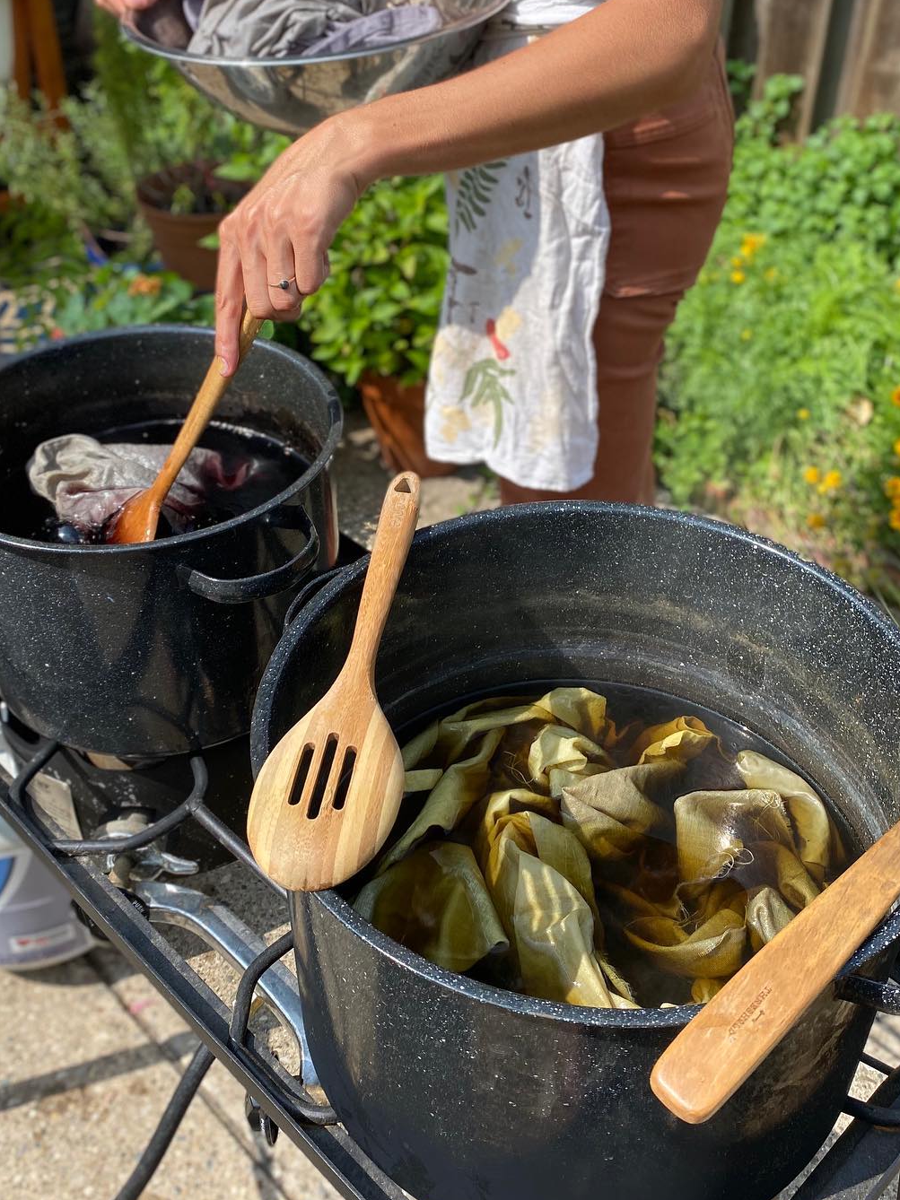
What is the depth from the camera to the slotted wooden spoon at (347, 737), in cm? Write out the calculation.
Edge pixels: (418, 484), (252, 854)
Physical size parallel to the image plane ~ 33.7 cm
Size in pixels = sqrt((418 - 252)**2 + (854 - 484)**2) = 406 px
Focal length ~ 1230 px
Depth = focal length * physical size / size in pixels = 1230 * 33.7 / 406 = 102.1 cm
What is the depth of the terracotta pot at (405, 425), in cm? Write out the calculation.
Edge pixels: (385, 376), (423, 477)
Physical size parallel to the image plane ~ 30.4 cm
Size in pixels = sqrt((423 - 385)**2 + (477 - 376)**2) = 108 px
Depth = focal length * physical size / size in pixels = 1230 * 30.4 / 108 = 346.2 cm
